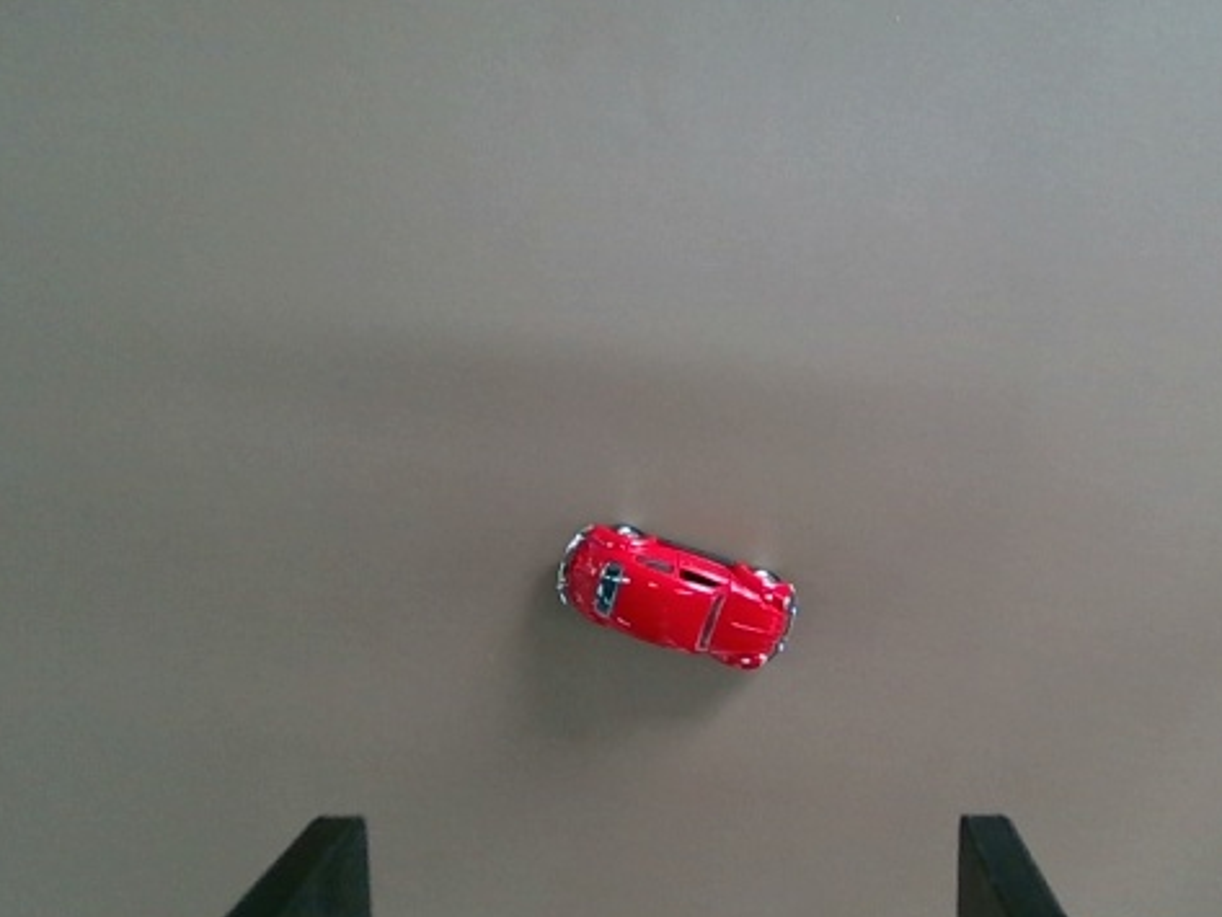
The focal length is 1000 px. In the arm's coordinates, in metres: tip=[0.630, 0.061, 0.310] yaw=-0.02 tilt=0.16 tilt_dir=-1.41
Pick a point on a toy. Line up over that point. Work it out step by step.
Toy: at (675, 592)
Where the gripper would land: (686, 428)
Offset right in the image ≈ -0.007 m
Offset up in the image ≈ -0.069 m
Image right, in the arm's axes = (cos(yaw), sin(yaw)) = (cos(-0.02), sin(-0.02)) = (1.000, -0.020)
Image up, in the arm's axes = (-sin(yaw), cos(yaw)) = (0.020, 1.000)
Move = offset right * image right + offset up * image up = -0.007 * (1.000, -0.020) + (-0.069) * (0.020, 1.000) = (-0.008, -0.069) m
New position = tip + move = (0.630, 0.061) + (-0.008, -0.069) = (0.622, -0.008) m
Distance to move = sqrt((-0.008)^2 + (-0.069)^2) = 0.069 m
Lined up to begin with (within 0.02 m)? 0.069 >= 0.02, so no
